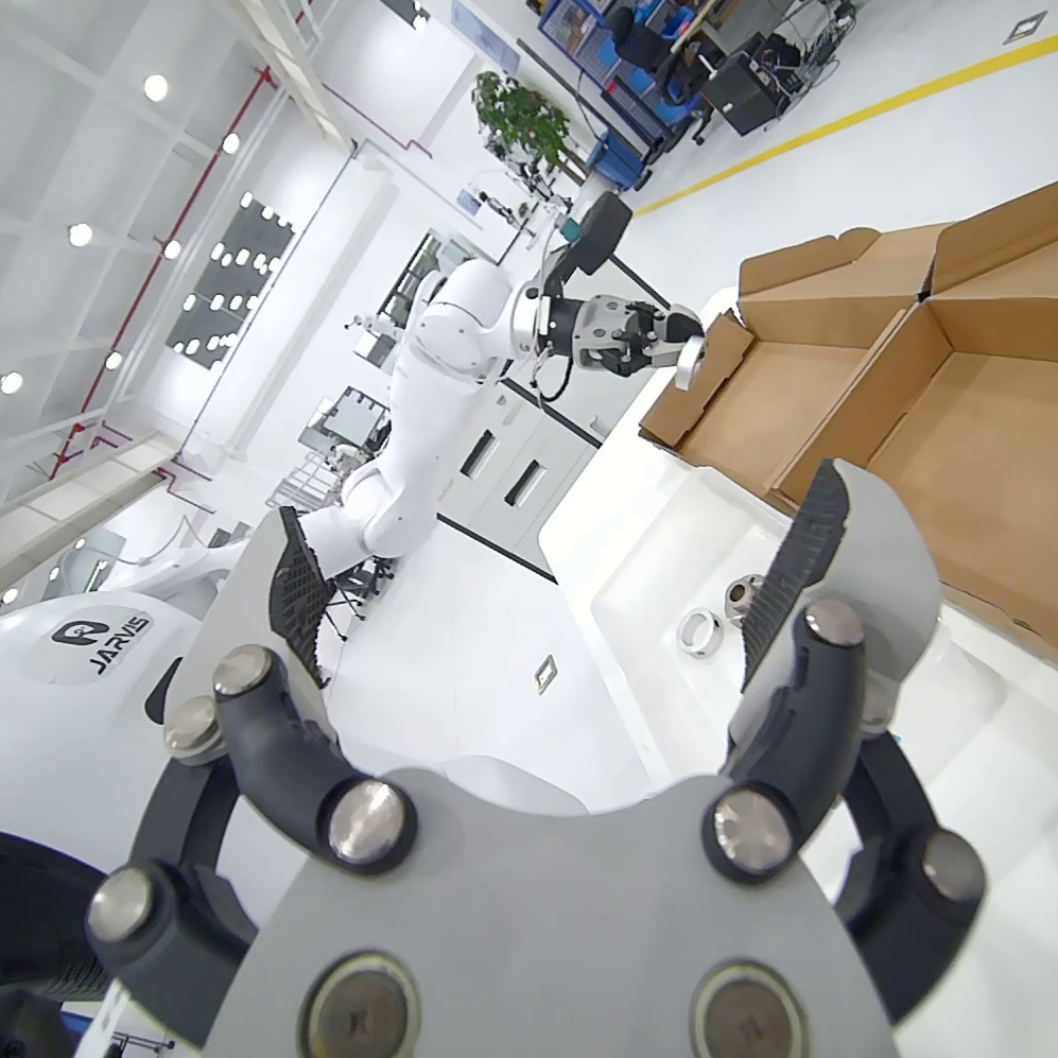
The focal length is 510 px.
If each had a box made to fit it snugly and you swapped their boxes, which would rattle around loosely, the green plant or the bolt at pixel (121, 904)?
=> the bolt
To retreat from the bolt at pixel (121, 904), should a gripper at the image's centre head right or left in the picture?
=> right
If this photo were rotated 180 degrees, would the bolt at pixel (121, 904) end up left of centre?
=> no
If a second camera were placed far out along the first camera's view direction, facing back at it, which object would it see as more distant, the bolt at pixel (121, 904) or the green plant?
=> the bolt
